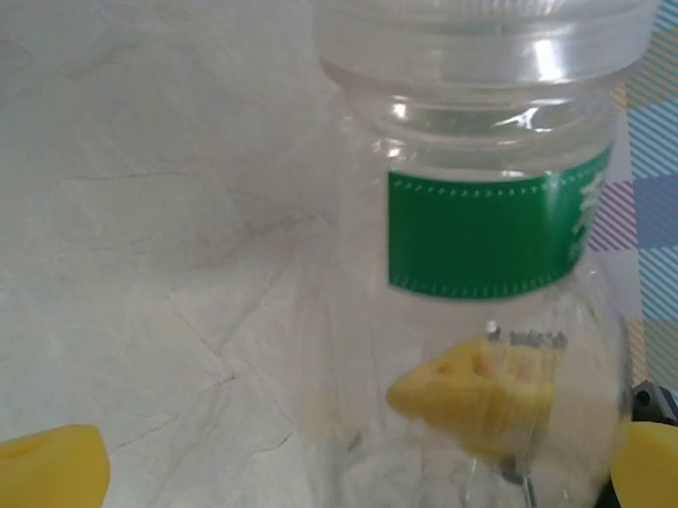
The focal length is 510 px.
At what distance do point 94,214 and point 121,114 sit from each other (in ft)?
0.16

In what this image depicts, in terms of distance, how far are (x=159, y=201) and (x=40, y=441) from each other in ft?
0.60

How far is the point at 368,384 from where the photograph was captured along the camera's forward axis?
348mm

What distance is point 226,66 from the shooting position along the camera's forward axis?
0.28m

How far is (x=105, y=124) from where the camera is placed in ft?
0.77

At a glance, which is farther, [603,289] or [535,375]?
[603,289]

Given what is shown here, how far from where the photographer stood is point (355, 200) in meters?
0.35

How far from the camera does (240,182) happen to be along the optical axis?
0.29m

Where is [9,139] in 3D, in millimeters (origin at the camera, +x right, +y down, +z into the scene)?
(-132, -46, 206)

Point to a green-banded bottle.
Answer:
(491,234)

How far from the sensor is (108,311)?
0.753 feet

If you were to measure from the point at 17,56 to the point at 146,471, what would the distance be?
0.19m

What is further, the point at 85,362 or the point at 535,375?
the point at 85,362

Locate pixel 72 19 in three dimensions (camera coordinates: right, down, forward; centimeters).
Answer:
(-11.8, -10.4, 22.7)

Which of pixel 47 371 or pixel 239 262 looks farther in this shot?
pixel 239 262

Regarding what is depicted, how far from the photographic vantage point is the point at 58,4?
0.733 ft

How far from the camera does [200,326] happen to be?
262 millimetres

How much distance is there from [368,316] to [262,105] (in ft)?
0.51
